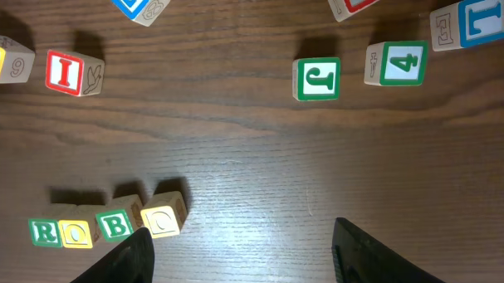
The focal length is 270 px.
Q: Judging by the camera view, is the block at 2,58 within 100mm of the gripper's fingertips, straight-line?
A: no
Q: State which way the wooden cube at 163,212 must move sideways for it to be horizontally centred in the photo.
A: right
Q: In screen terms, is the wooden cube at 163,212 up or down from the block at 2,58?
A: down
